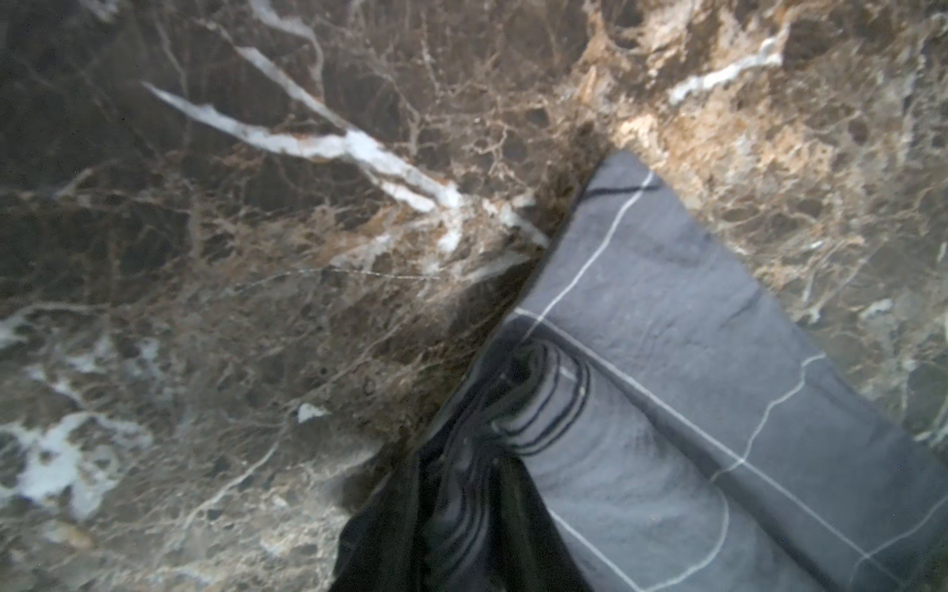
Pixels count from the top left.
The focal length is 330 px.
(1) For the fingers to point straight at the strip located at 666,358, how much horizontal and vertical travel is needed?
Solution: Right 6.4 centimetres; up 2.1 centimetres
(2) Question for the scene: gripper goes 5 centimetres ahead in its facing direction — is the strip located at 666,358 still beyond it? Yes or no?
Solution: No
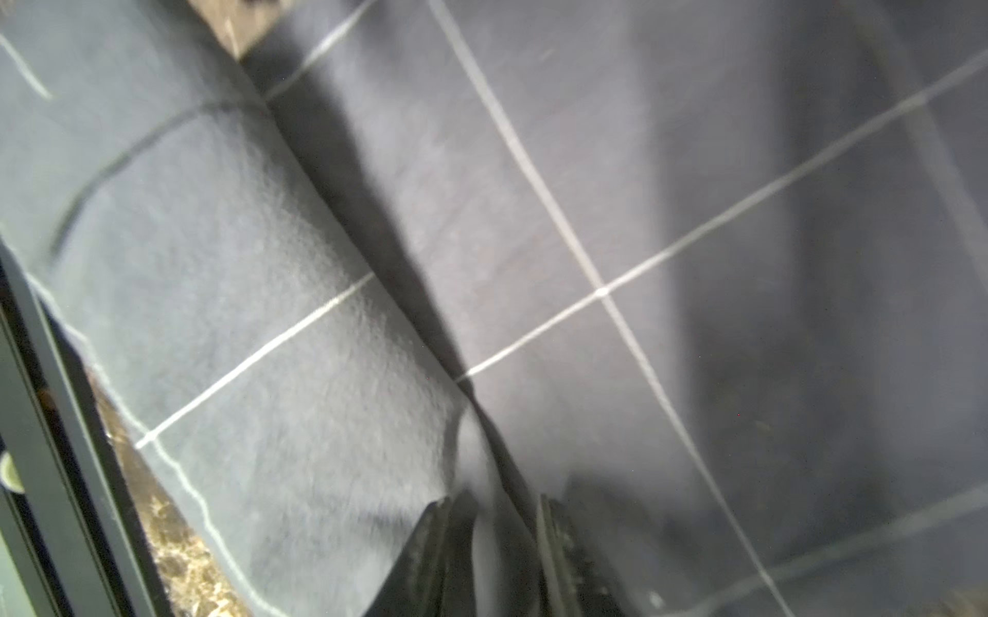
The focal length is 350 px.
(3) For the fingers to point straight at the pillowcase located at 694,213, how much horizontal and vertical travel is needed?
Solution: Right 5.4 centimetres; up 6.9 centimetres
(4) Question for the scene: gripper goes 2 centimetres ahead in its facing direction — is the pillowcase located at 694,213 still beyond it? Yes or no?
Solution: Yes
